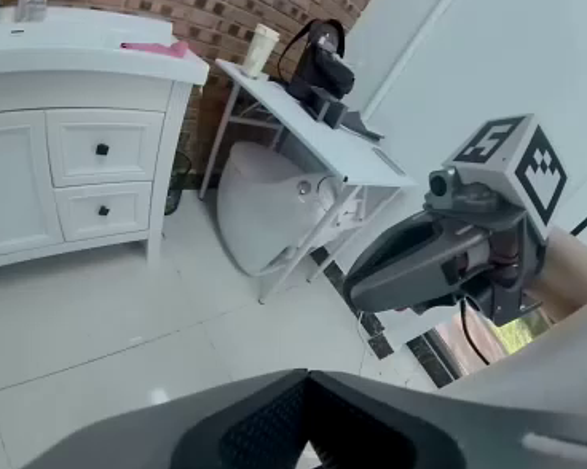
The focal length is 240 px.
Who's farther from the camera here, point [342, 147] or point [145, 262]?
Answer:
Point [145, 262]
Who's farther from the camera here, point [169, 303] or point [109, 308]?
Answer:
Point [169, 303]
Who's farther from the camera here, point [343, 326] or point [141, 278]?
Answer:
Point [343, 326]
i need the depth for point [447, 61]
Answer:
931 mm
